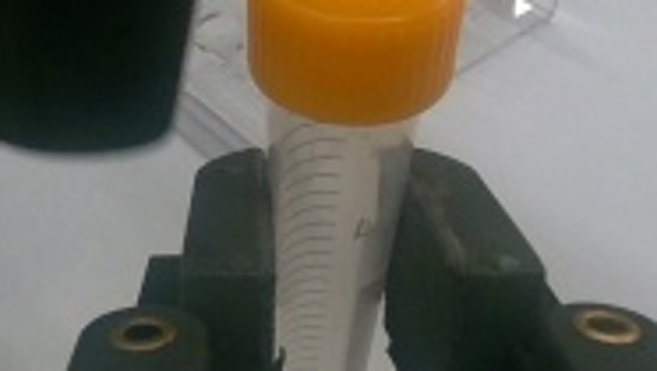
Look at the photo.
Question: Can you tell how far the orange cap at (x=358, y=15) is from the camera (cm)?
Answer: That's 6.1cm.

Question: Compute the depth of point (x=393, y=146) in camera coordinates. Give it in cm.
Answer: That's 7.4cm.

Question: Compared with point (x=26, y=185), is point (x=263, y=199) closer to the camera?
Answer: Yes

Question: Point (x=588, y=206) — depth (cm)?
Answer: 28.2cm, roughly.

